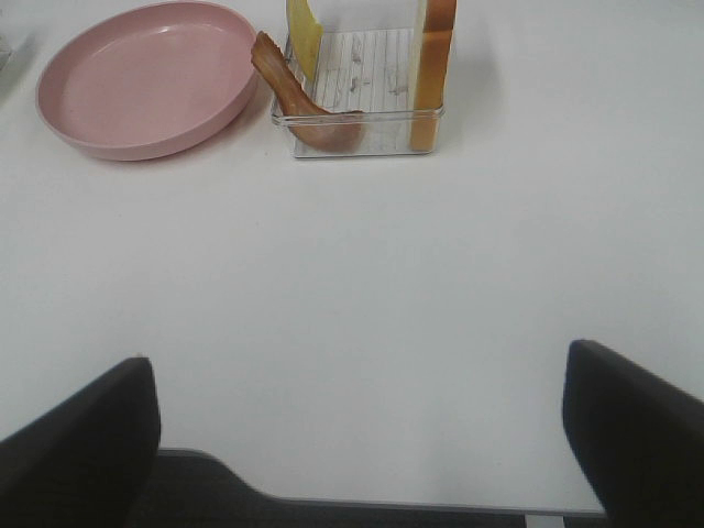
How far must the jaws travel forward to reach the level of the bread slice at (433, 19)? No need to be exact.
11 in
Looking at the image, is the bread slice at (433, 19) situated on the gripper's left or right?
right
